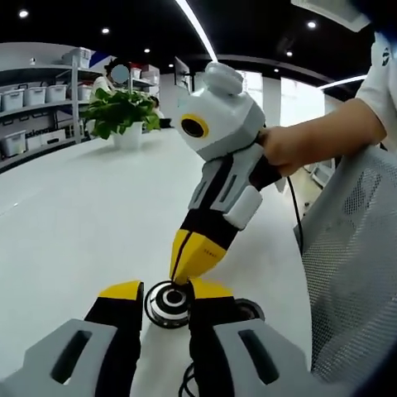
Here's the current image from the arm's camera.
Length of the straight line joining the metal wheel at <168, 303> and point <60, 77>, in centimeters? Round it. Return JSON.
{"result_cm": 319}
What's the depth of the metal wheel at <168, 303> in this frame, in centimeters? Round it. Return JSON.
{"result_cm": 12}
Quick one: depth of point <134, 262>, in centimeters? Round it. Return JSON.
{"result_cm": 18}
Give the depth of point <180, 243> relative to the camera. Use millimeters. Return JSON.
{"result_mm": 149}
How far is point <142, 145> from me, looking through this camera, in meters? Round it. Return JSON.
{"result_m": 0.83}
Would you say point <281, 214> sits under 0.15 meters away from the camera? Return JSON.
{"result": false}
